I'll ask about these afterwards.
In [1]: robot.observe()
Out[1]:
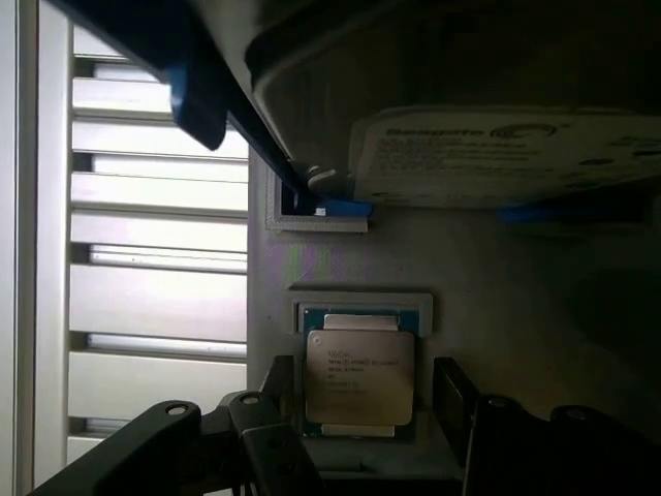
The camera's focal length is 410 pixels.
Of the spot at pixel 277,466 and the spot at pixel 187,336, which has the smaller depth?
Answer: the spot at pixel 277,466
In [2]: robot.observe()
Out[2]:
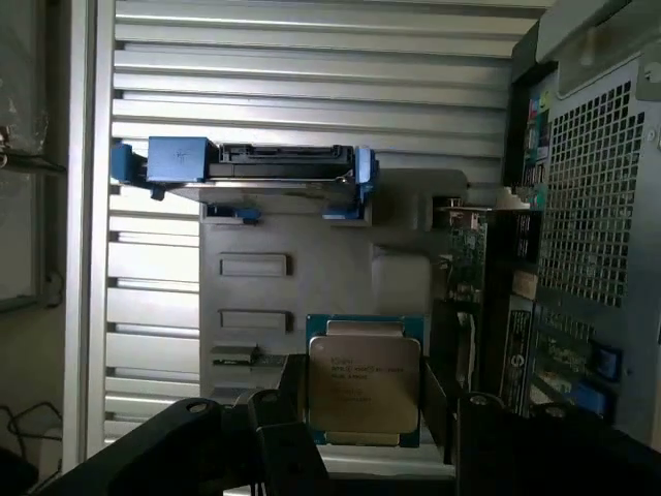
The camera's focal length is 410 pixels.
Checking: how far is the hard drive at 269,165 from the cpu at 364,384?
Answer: 10.2 cm
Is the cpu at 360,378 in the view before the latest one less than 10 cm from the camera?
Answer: no
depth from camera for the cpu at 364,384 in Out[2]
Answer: 13.8 cm
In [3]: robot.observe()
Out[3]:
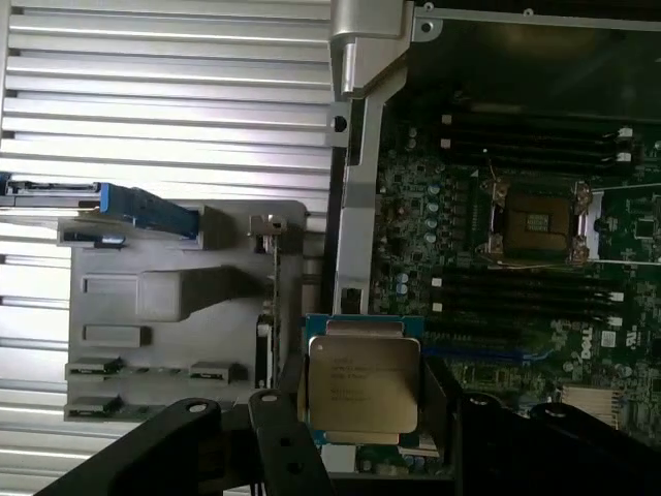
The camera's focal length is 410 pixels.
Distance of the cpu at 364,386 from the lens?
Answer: 13.8 cm
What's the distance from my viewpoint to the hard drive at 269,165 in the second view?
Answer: 18.2 cm
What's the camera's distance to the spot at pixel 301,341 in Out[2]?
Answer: 33.8 cm
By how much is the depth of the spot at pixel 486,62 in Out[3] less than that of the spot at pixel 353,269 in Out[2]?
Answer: 6.6 cm
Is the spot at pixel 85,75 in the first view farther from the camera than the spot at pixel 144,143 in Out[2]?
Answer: no
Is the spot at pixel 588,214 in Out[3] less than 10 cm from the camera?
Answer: no
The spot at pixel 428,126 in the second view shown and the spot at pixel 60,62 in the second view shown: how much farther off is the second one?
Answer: 80.7 cm
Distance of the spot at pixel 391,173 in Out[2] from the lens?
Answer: 33.0 cm
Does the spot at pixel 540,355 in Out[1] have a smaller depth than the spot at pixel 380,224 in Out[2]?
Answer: yes
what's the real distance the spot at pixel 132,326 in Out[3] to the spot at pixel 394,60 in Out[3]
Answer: 31.2 cm
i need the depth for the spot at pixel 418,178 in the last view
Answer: 35.5 cm
